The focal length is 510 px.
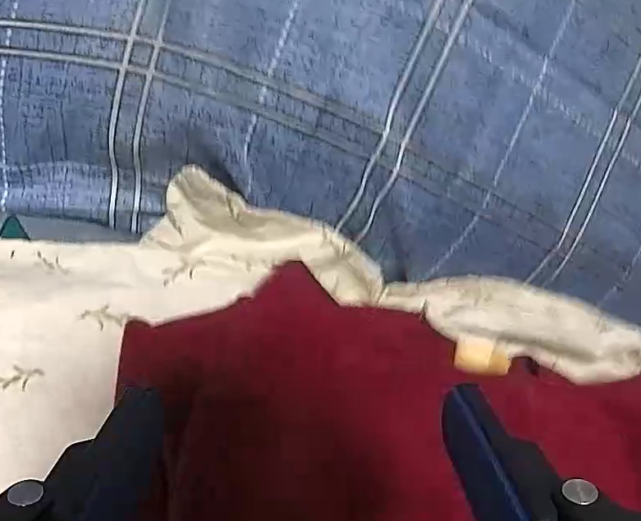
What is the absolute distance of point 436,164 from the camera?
0.231 metres

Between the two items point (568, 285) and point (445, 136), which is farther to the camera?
point (568, 285)

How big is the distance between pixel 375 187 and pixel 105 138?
124 millimetres

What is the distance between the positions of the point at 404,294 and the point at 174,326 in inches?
5.22

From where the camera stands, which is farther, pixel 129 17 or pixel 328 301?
pixel 328 301

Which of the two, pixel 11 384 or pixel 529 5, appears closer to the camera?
pixel 11 384

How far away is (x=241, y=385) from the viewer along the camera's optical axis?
0.642 feet

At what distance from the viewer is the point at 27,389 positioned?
0.167m

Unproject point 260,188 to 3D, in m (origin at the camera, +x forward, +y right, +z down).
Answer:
(0.224, -0.027, -0.032)

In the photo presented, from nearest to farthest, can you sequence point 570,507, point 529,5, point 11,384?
point 570,507, point 11,384, point 529,5

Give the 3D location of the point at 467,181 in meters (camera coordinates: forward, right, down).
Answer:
(0.238, 0.072, -0.038)

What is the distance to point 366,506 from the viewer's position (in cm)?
17.3

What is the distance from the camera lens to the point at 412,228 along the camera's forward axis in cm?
24.5

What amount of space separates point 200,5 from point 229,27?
1.6 cm

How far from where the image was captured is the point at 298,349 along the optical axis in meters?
0.221

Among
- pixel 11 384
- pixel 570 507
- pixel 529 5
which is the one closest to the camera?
pixel 570 507

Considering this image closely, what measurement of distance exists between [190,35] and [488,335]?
0.217 m

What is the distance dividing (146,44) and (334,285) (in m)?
0.146

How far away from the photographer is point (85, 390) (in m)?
0.178

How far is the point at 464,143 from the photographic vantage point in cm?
22.9

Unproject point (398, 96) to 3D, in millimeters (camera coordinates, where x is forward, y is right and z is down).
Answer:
(214, 35, -73)

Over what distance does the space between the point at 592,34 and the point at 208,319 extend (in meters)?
0.237

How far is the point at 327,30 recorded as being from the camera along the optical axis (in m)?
0.197
